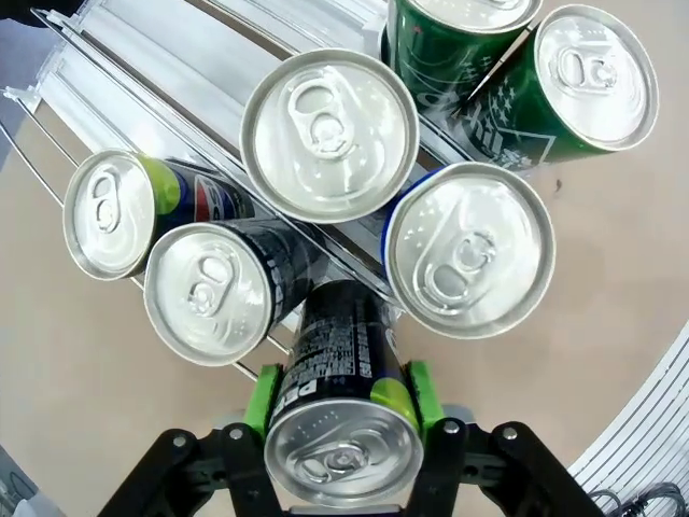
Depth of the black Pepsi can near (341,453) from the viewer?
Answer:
~105 millimeters
